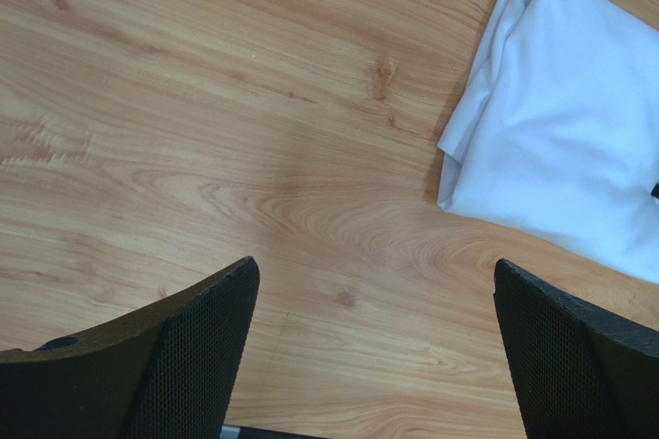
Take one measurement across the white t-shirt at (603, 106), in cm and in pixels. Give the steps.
True span ~ 18.2 cm
Edges: (548, 241), (639, 20)
Apparent span = sqrt((639 - 548)**2 + (241 - 20)**2) = 239 px
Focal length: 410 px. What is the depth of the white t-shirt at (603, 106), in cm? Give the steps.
Distance from the camera = focal length * true span / apparent span = 410 * 18.2 / 239 = 31.2 cm
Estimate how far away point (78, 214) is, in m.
0.269
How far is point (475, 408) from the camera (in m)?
0.360
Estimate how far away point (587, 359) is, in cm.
8.2
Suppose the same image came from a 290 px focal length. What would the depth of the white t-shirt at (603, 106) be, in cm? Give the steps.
Distance from the camera = focal length * true span / apparent span = 290 * 18.2 / 239 = 22.1 cm
